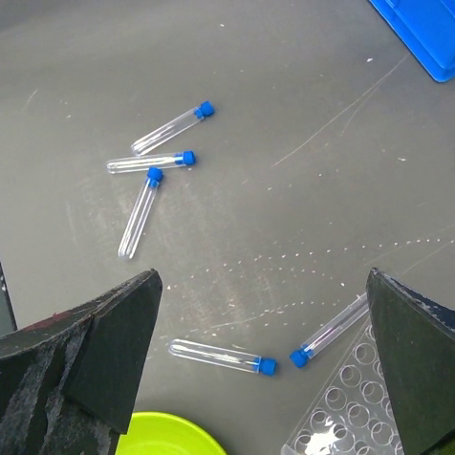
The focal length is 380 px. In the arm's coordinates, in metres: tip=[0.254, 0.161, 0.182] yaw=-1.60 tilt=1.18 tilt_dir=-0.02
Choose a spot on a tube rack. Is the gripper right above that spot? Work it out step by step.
Tube rack: pixel (349, 411)
Spot straight below the gripper: (271, 319)
Offset right in the image ≈ 0.061 m
Offset up in the image ≈ -0.070 m
Image right, in the arm's axes = (cos(yaw), sin(yaw)) = (cos(-1.60), sin(-1.60)) = (-0.029, -1.000)
Image up, in the arm's axes = (-sin(yaw), cos(yaw)) = (1.000, -0.029)
Move = offset right × image right + offset up × image up = 0.061 × (-0.029, -1.000) + (-0.070) × (1.000, -0.029) = (-0.072, -0.059) m
Target = tip + move = (0.254, 0.161) + (-0.072, -0.059) = (0.182, 0.102) m
Distance to move = √((-0.072)² + (-0.059)²) = 0.093 m
Lined up (within 0.02 m)? 0.093 ≥ 0.02, so no
